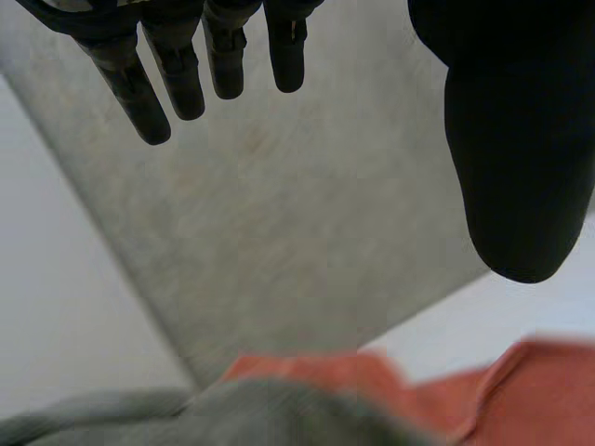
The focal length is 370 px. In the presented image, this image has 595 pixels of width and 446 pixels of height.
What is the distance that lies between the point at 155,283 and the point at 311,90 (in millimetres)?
427

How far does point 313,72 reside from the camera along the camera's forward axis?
0.61 metres

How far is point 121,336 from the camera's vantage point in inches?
22.63

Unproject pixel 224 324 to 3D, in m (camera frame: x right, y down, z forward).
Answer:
(-0.130, 0.173, 0.639)

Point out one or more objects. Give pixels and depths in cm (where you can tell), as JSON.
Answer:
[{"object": "grey-green cloth", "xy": [260, 418]}, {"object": "orange cloth", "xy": [521, 390], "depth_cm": 34.2}]

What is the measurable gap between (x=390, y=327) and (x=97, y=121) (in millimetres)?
617

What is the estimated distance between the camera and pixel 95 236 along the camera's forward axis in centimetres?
60.9

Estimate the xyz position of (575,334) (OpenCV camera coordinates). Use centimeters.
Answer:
(29.7, 11.7, 38.7)

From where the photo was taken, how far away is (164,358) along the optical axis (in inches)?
23.87

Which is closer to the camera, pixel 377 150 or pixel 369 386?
pixel 369 386

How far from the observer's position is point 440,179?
24.88 inches

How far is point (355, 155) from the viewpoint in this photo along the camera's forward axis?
2.053 ft

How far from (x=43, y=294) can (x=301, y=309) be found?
396 millimetres

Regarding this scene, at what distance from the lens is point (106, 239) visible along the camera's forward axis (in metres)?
0.62

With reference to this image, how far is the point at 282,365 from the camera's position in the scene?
1.294 ft

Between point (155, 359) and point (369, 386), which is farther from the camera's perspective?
point (155, 359)

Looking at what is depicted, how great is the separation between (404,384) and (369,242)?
0.29 metres
